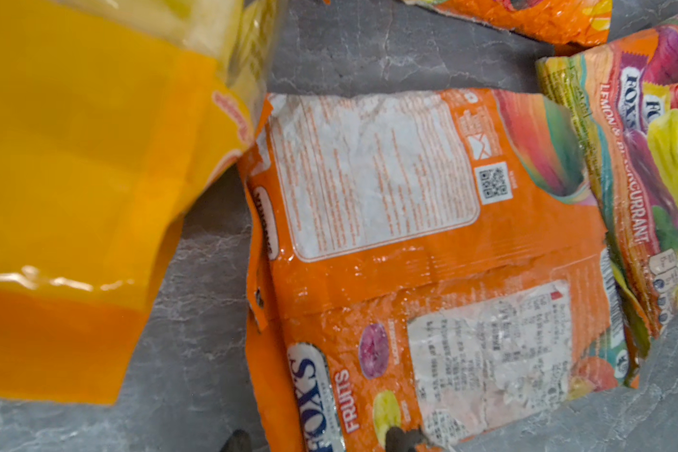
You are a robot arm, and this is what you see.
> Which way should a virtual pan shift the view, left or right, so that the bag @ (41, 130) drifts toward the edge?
right
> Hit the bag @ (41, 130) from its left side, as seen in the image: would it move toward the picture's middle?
yes
